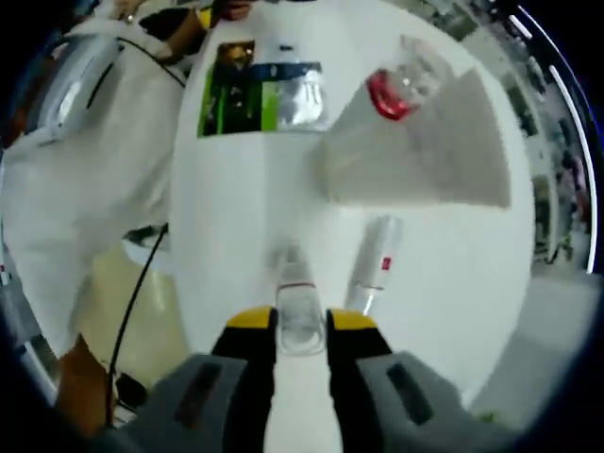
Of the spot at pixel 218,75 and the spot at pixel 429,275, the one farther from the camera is the spot at pixel 429,275.
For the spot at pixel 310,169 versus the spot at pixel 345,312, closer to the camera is the spot at pixel 345,312.
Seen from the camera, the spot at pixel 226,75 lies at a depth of 19.7 centimetres.
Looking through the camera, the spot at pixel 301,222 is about 21.6 centimetres away.
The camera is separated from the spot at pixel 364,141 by 12.6 centimetres.
